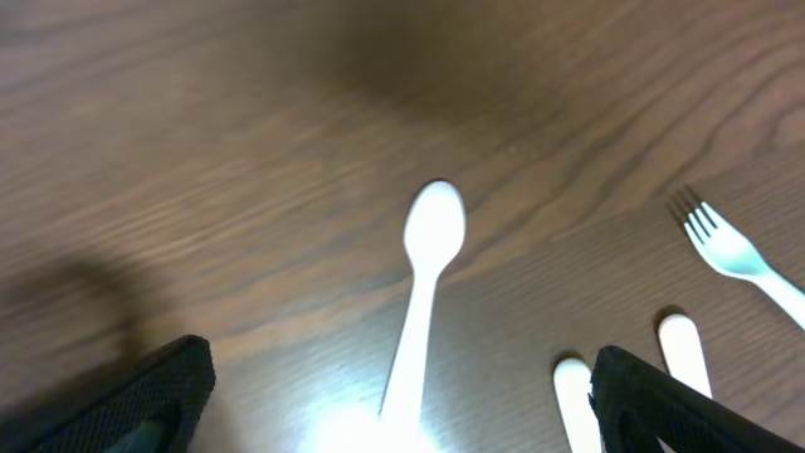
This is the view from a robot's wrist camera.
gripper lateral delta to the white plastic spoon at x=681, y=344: Right by 6.7 inches.
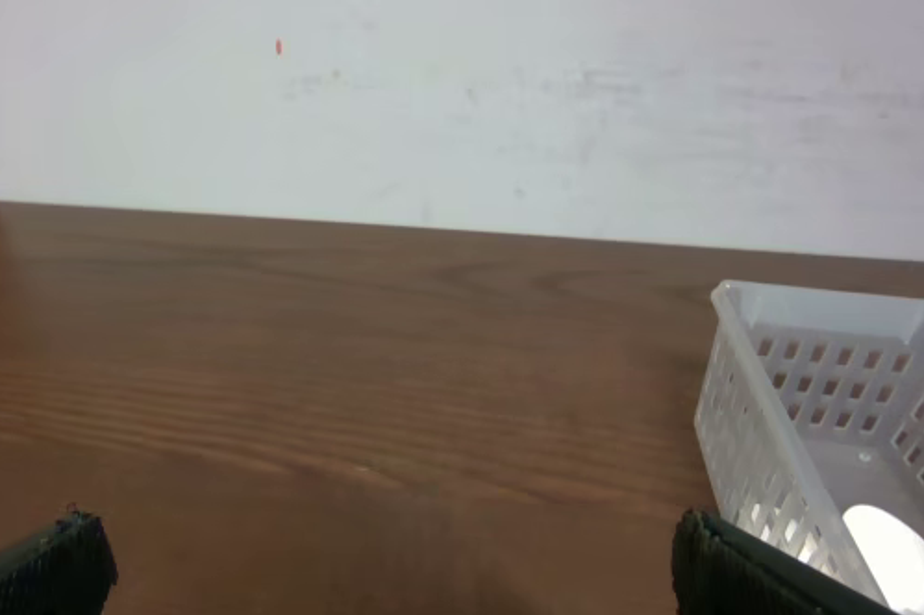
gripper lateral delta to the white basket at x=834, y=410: Right by 10.1 inches.
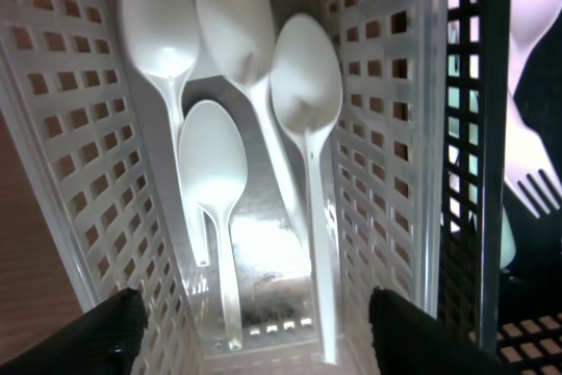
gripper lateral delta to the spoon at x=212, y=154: Left by 0.8 inches.
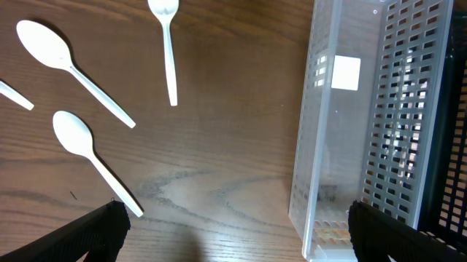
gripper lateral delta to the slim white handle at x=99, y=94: Left by 6.7 inches.
